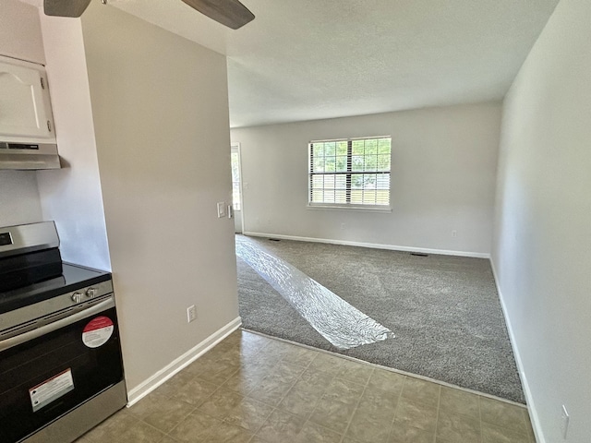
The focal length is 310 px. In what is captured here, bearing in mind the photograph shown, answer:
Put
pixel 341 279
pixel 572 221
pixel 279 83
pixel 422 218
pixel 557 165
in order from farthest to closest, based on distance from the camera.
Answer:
pixel 422 218
pixel 341 279
pixel 279 83
pixel 557 165
pixel 572 221

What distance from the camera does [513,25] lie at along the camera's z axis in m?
2.07

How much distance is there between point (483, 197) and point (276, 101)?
3.52 meters

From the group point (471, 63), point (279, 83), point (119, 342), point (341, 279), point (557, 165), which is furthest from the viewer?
point (341, 279)

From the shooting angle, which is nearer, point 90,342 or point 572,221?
point 572,221

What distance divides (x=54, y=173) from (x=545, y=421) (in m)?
3.11

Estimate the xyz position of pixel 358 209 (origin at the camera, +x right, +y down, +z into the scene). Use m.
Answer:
(1.20, -0.22, 5.82)

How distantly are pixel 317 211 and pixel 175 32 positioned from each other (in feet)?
14.7

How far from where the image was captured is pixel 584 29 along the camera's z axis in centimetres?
135

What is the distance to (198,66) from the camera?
91.2 inches

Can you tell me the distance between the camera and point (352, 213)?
19.4ft

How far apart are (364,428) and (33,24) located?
296 centimetres

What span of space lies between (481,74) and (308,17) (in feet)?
7.32

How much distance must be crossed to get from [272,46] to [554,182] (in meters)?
2.05

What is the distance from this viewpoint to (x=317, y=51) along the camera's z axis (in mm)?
2457

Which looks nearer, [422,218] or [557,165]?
[557,165]

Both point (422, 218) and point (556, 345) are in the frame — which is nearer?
point (556, 345)

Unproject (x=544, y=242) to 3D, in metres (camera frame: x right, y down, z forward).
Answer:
(1.43, 0.12, 1.77)

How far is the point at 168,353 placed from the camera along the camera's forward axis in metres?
2.24

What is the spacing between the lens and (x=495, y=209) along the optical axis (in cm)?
450

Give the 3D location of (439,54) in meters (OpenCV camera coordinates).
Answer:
(1.21, -1.40, 2.58)

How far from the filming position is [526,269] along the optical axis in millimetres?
2168

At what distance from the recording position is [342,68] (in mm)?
2893
